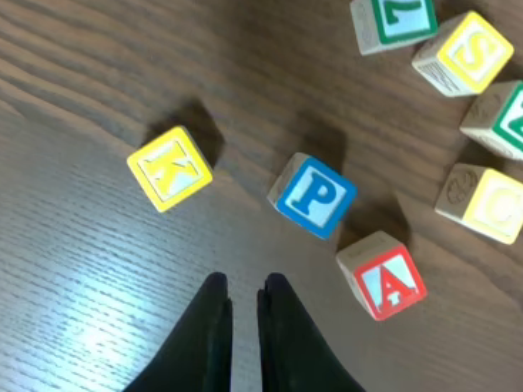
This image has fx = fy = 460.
> if the fingers only open to 0.05 meters, is the yellow cube at pixel (170, 168) narrow enough for them?
(a) Yes
(b) No
(a)
> For the yellow cube at pixel (170, 168) to end up at the yellow block at pixel (502, 200), does it shift right or left?
(a) right
(b) left
(a)
